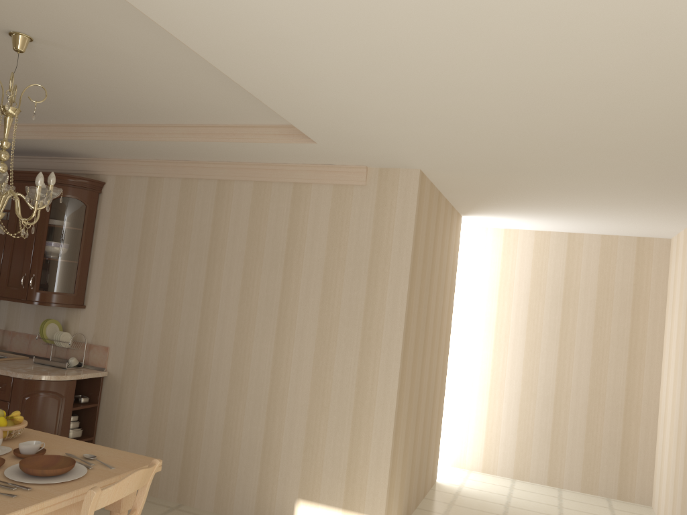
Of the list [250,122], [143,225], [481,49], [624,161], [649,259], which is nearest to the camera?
[481,49]

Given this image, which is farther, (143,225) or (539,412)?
(539,412)

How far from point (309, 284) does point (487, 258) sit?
2726mm

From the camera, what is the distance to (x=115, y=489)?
2.20 m

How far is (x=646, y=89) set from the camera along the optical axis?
224cm

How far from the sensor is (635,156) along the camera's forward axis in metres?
3.11

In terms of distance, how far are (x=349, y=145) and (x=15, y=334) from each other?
11.0ft

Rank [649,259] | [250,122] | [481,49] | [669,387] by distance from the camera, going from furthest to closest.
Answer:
[649,259] → [669,387] → [250,122] → [481,49]

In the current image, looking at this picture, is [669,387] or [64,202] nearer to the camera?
[64,202]

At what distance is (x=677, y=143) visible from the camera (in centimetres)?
283

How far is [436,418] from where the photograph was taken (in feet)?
17.3

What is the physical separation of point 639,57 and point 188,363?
11.5ft

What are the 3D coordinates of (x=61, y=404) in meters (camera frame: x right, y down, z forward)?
(-2.00, 1.04, 4.22)

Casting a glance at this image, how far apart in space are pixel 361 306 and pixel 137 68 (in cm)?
199

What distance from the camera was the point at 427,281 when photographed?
14.5 ft

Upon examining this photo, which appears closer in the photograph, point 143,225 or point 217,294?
point 217,294

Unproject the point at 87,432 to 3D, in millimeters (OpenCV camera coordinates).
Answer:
(-1967, 1348, 4572)

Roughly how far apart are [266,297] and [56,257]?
5.68ft

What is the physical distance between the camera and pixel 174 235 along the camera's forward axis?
453cm

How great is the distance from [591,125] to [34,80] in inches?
115

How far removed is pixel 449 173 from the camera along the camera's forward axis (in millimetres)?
3964

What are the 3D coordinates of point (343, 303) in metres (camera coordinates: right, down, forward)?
(0.00, 0.31, 4.02)

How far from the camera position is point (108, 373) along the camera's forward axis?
4.60m
